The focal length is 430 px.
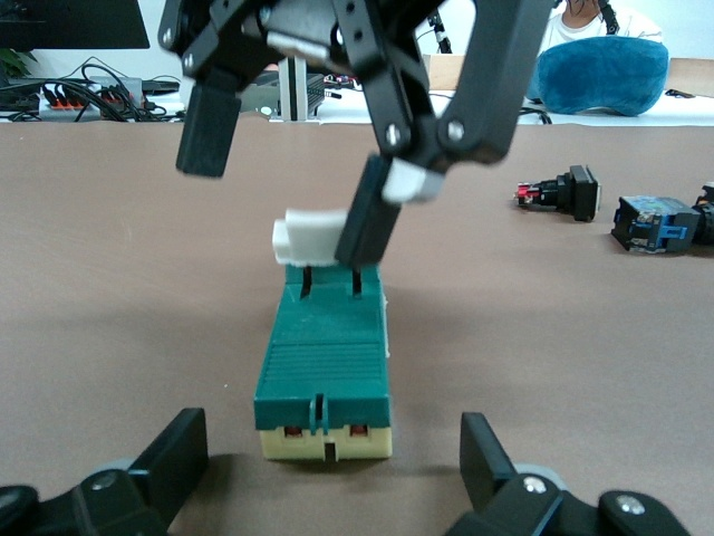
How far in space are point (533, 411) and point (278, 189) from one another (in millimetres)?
309

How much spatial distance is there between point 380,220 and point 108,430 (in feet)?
0.418

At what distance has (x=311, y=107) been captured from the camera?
0.725 metres

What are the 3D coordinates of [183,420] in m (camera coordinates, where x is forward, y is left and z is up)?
(0.140, 0.058, -0.048)

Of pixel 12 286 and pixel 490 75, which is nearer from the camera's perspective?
pixel 490 75

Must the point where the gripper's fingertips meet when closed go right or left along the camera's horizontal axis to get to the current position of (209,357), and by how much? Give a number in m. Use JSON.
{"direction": "left", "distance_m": 0.058}

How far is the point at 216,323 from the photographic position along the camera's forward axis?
0.719 ft

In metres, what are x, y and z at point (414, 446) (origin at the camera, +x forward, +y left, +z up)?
(0.155, -0.019, -0.062)

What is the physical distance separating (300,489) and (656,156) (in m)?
0.601

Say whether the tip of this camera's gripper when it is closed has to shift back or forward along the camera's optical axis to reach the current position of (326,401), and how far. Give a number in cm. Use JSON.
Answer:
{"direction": "back", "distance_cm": 3.0}

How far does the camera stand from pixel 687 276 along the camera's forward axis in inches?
10.59

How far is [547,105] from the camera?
861 mm

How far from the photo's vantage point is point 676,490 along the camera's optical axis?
14.0 centimetres

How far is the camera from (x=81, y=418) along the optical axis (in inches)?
6.42

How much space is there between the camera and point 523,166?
0.488 meters

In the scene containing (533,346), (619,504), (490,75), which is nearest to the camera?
(619,504)

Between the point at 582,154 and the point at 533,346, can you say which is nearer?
the point at 533,346

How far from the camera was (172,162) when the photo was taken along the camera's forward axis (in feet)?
1.589

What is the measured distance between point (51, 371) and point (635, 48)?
3.216 ft

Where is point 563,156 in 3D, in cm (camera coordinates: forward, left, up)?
(53.1, -25.1, 14.3)

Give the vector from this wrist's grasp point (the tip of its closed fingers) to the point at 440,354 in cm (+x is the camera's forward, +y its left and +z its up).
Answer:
(3.6, -4.7, 2.4)

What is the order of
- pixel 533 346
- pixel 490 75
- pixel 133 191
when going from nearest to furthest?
1. pixel 490 75
2. pixel 533 346
3. pixel 133 191

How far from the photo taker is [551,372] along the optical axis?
0.622ft

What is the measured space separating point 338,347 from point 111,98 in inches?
31.63

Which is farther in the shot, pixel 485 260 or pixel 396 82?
pixel 485 260

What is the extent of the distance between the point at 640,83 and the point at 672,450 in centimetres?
87.0

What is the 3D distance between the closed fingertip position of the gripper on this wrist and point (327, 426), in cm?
3.2
